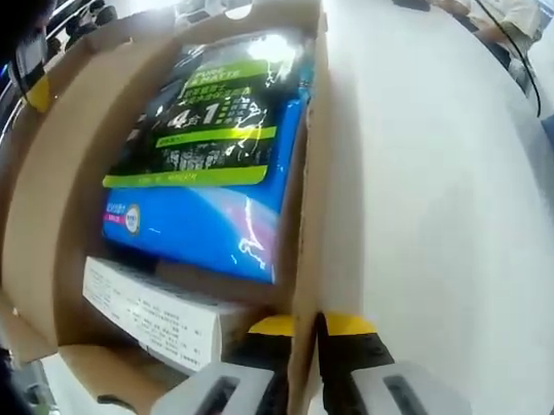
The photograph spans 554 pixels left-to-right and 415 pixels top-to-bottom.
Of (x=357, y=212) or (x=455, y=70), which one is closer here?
(x=357, y=212)

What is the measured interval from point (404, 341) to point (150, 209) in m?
0.16

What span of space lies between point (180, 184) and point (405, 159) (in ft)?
0.47

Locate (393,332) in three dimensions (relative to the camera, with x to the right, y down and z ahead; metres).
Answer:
(0.064, 0.071, 0.095)

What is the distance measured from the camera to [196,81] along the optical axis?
0.13 meters

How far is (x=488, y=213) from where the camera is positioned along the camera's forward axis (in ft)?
0.32

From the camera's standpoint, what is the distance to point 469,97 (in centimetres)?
13.5

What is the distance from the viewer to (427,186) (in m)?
0.12

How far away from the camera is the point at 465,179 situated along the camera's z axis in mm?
112

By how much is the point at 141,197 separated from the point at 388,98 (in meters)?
0.20

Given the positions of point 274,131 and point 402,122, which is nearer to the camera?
point 274,131

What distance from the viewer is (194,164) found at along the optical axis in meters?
0.10

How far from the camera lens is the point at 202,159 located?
10.0 cm

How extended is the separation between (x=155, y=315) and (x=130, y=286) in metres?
0.02

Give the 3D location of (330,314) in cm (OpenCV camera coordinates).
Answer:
(2.6, 5.4, 9.7)

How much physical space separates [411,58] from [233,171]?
24.5cm

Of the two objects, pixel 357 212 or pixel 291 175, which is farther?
pixel 357 212

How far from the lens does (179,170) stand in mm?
102

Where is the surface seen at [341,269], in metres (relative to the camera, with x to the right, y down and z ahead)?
(0.037, 0.036, 0.117)

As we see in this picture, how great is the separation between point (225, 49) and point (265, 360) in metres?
0.21

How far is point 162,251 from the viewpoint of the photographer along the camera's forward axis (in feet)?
0.31
